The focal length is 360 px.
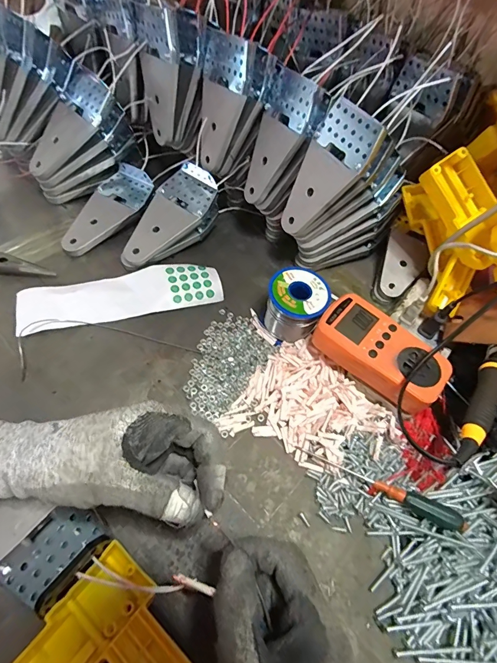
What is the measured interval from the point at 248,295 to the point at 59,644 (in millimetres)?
350

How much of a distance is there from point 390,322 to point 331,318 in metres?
0.061

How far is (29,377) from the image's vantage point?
13.90 inches

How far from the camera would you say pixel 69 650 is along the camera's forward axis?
248 mm

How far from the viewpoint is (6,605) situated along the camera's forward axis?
0.869 ft

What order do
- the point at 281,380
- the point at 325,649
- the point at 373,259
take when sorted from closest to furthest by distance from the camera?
the point at 325,649 → the point at 281,380 → the point at 373,259

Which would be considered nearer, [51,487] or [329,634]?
[329,634]

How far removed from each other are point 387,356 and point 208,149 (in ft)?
1.041

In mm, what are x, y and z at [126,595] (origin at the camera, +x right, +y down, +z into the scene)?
(-89, 191, 263)

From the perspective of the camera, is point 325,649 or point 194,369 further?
point 194,369

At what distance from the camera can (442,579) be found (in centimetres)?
29.4

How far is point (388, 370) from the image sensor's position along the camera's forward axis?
33.8 centimetres

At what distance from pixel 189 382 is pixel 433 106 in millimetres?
399

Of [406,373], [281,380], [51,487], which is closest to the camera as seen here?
[51,487]

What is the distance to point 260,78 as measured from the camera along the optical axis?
39.1 cm

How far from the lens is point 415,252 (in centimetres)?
47.0

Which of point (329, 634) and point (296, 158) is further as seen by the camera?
point (296, 158)

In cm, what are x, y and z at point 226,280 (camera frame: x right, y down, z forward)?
(-2.7, -6.3, 45.0)

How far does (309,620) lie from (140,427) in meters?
0.139

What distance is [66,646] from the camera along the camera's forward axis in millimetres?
250

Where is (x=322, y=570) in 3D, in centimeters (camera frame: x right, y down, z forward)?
(6.2, 20.0, 30.3)

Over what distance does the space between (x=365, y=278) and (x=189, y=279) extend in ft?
0.779

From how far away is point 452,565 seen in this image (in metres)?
0.296
